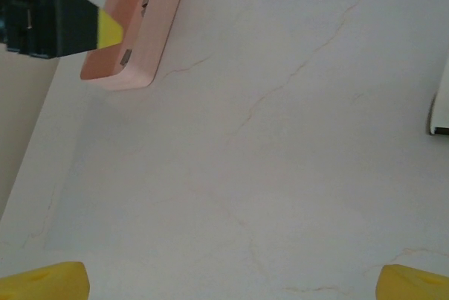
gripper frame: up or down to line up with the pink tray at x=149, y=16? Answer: In the end effector's frame, pointing straight at the pink tray at x=149, y=16 requires the gripper to move up.
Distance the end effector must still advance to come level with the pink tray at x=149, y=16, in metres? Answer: The approach-axis offset between the TCP and the pink tray at x=149, y=16 is 0.353 metres.
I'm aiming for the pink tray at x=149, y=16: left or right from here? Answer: Measured against the claw, the pink tray at x=149, y=16 lies left.
